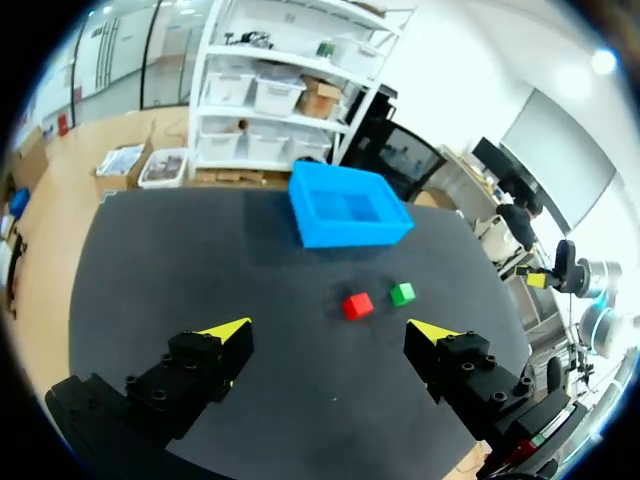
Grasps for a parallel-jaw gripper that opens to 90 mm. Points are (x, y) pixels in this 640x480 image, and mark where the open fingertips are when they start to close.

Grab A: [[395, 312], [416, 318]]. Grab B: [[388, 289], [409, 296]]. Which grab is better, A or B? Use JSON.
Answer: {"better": "B", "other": "misses"}

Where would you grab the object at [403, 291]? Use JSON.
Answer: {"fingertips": [[388, 278], [411, 313]]}

